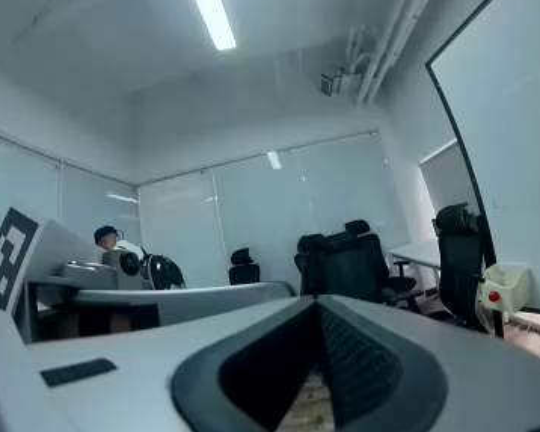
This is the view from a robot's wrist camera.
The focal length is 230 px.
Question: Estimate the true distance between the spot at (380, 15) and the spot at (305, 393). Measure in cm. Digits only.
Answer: 375.9

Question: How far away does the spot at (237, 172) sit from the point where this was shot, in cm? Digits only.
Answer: 299.6

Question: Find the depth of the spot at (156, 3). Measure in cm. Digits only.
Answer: 165.5

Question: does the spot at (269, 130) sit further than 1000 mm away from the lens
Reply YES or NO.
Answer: YES

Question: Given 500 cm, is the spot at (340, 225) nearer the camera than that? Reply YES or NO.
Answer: YES

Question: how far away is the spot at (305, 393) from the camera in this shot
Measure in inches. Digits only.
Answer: 61.7

